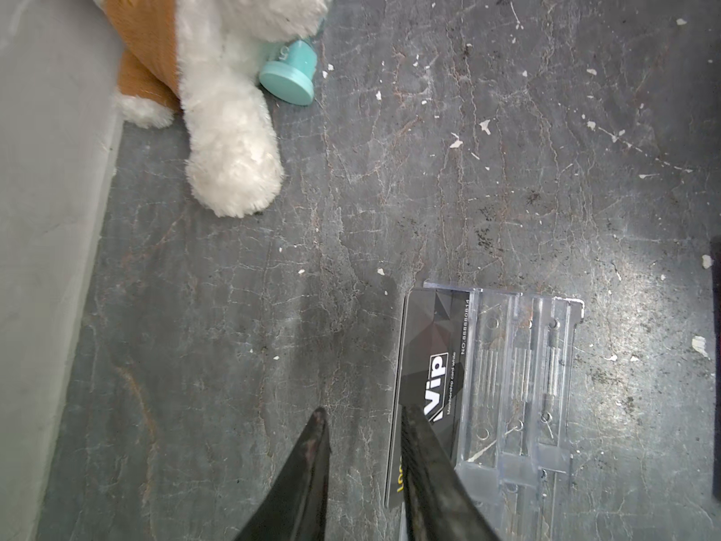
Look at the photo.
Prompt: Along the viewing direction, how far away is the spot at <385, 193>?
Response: 24.6 cm

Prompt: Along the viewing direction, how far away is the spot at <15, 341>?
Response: 29.7 cm

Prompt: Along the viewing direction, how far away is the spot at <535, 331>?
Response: 21.9 cm

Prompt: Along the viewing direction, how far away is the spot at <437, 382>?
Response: 14.5 cm

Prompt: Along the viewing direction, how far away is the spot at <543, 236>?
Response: 21.8 cm

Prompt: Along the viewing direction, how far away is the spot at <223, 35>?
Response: 21.3 cm

